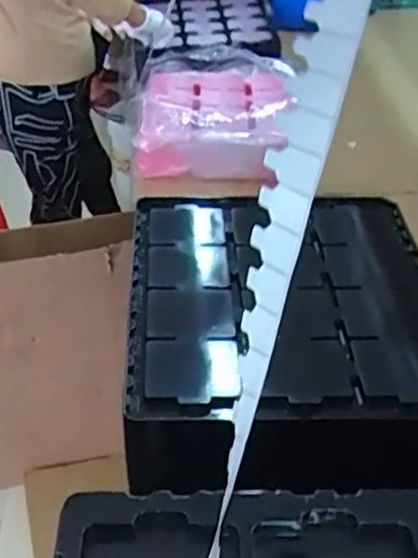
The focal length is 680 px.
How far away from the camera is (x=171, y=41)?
5.119ft

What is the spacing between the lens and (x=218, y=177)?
3.908ft

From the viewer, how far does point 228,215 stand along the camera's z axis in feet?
2.910

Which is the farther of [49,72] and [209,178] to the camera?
[49,72]

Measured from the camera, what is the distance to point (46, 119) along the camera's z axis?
62.00 inches

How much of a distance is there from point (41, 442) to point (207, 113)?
0.802 meters

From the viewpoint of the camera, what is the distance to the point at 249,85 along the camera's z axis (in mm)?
1390

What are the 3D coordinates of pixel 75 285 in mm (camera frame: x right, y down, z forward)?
(-244, 12, 1227)

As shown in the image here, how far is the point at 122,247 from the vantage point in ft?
3.959

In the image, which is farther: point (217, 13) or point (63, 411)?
point (217, 13)

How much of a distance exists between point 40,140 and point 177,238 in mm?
900

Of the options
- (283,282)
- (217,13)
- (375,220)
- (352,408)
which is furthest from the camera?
(217,13)

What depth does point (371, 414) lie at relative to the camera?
0.640 meters

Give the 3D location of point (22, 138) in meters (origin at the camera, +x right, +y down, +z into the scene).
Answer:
(-0.445, -0.334, 1.606)

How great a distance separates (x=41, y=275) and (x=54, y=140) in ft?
1.692

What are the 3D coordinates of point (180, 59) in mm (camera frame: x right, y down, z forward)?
(-61, -464, 1460)

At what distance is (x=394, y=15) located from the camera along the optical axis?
1979 mm

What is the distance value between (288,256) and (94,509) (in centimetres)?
21.4

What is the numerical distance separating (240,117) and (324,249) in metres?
0.536

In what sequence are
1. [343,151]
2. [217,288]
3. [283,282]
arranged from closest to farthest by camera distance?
[283,282] → [217,288] → [343,151]

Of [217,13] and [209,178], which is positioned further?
[217,13]

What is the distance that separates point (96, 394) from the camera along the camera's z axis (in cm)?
138.8

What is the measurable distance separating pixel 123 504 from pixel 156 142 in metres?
0.852
